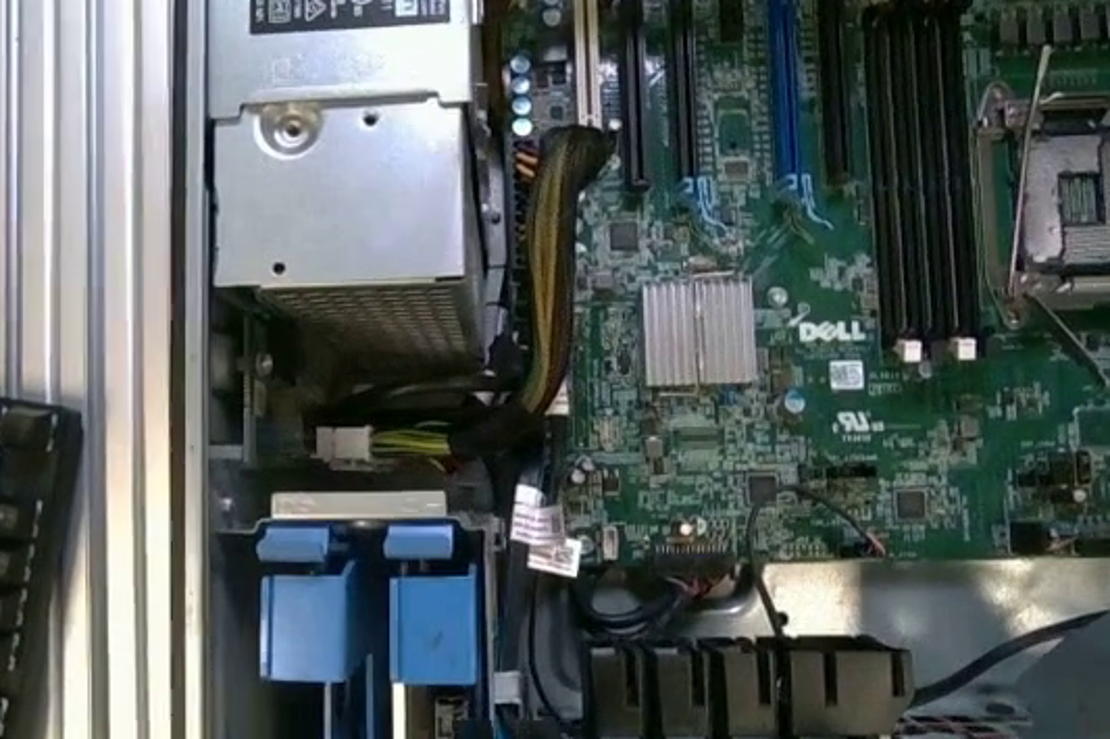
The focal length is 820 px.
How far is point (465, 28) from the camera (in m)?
0.199
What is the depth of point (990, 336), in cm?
30.9
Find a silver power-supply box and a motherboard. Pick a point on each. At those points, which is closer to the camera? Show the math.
Silver power-supply box: pixel (344, 40), depth ≈ 20.1 cm
Motherboard: pixel (844, 296), depth ≈ 32.9 cm
Depths: 20.1 < 32.9
Answer: silver power-supply box
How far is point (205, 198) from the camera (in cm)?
20.1
